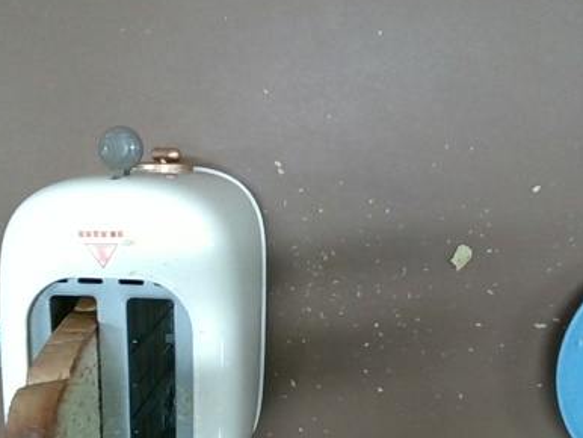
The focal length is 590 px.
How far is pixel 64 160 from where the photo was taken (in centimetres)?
45.8

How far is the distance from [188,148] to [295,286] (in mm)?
136

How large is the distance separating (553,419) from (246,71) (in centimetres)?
36.7

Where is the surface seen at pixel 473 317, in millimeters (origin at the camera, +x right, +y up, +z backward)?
(143, -78, -460)

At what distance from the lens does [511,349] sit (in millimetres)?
461

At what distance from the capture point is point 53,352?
275 mm

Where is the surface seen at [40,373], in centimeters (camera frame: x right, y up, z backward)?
(-11.6, -7.1, -26.2)

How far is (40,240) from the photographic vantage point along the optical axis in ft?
0.980

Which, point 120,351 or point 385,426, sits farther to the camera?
point 385,426

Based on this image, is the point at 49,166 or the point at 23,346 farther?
the point at 49,166

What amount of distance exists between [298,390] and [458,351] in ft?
0.434

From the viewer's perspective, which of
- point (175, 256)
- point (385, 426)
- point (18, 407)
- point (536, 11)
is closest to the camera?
point (18, 407)

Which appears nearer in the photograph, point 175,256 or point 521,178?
point 175,256

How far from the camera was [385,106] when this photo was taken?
1.462ft

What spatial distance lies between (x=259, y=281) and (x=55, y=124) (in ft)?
0.666

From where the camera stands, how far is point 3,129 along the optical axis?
457 mm

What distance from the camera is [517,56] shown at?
1.439 feet

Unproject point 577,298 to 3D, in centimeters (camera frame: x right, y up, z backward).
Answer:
(22.3, -6.2, -45.5)

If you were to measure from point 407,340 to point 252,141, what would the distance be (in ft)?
0.650

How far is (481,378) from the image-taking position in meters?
0.465

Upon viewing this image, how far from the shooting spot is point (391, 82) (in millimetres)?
444

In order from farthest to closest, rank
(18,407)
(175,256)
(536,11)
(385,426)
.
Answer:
1. (385,426)
2. (536,11)
3. (175,256)
4. (18,407)

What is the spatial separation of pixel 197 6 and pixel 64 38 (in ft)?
0.344
